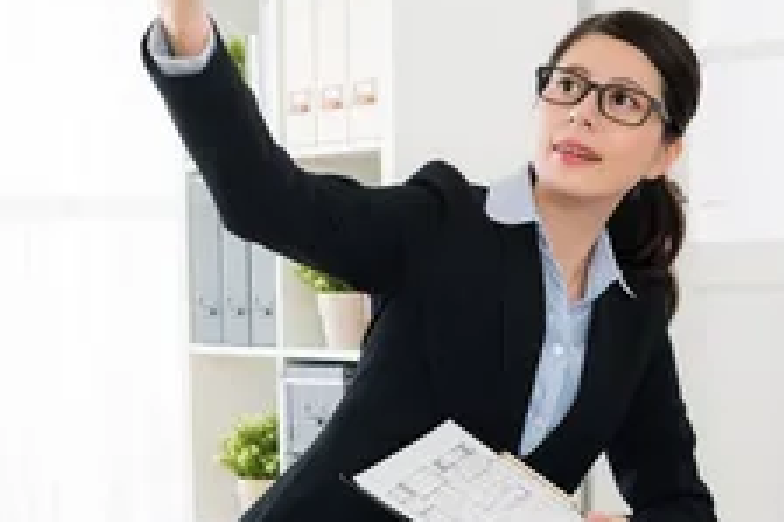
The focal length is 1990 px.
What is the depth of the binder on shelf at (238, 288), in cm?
380.9
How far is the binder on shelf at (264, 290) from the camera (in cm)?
372.5
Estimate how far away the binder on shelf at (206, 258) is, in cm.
391.8
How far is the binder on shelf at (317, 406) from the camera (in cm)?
354.2
